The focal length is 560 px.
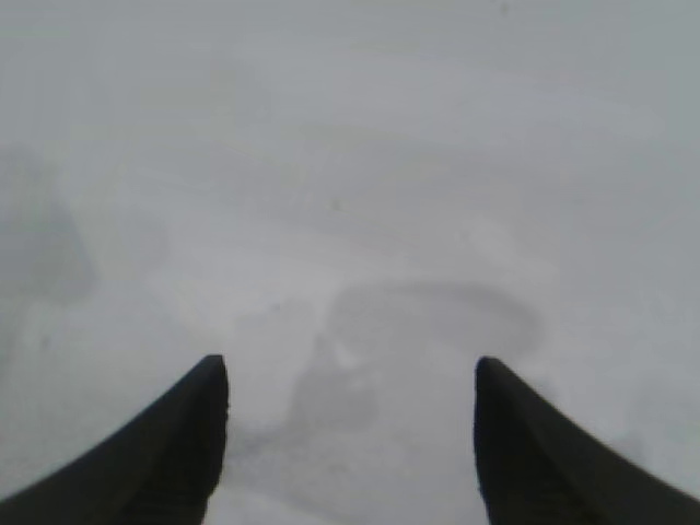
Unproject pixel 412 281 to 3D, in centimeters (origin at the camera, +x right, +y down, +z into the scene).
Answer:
(2.6, 1.3, 24.3)

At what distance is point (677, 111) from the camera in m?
0.244

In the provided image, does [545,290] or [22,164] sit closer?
[545,290]

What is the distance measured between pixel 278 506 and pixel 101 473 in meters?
0.172

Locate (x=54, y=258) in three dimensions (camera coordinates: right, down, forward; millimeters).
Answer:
(-144, 4, 272)

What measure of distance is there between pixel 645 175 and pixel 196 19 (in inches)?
9.00

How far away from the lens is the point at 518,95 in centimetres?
25.5

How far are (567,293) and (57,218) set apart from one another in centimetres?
23.9

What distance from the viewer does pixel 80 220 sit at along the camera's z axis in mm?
275

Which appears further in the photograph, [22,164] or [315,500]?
[22,164]

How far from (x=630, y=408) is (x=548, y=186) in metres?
0.095

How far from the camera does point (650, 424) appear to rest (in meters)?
0.217

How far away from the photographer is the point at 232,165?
0.883 ft

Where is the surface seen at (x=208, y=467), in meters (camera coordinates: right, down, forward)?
(-0.027, 0.041, 0.107)

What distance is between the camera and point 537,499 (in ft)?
0.289

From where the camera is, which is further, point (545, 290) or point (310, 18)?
point (310, 18)

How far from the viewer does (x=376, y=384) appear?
0.236 meters

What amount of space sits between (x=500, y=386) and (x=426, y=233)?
0.477 feet

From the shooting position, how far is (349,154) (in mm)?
261

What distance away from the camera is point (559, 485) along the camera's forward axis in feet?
0.260

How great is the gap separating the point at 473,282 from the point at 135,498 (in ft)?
0.608
